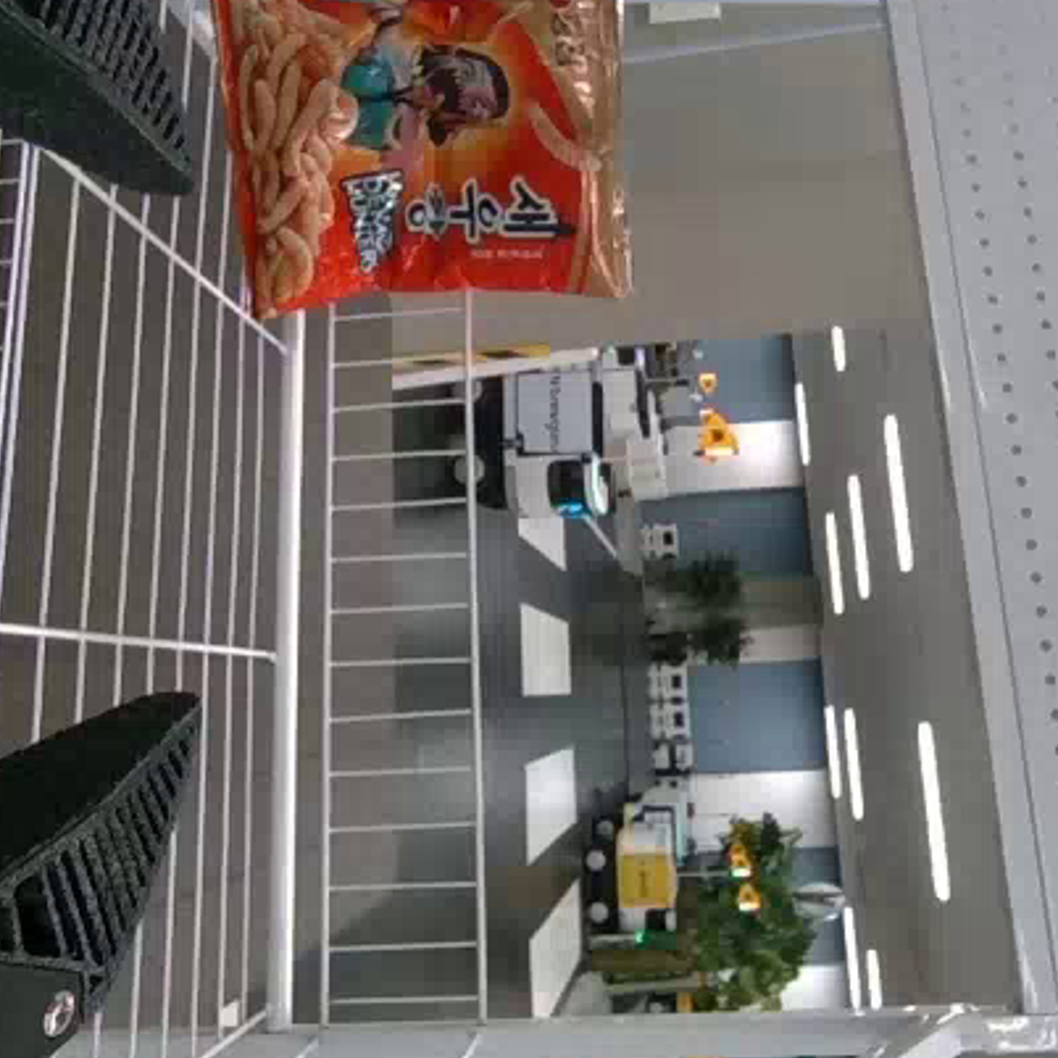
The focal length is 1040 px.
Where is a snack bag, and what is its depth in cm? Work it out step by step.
Position in the image: (419, 148)
Opposite edges: (229, 141), (618, 120)
Span in the image = sqrt((618 - 229)^2 + (141 - 120)^2) = 390 px
Physical span ≈ 19.1 cm
Depth = focal length * physical span / span in the image = 1040 * 19.1 / 390 = 50.9 cm
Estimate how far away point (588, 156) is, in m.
0.502
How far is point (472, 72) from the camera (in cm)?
50.7
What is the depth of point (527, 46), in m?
0.497
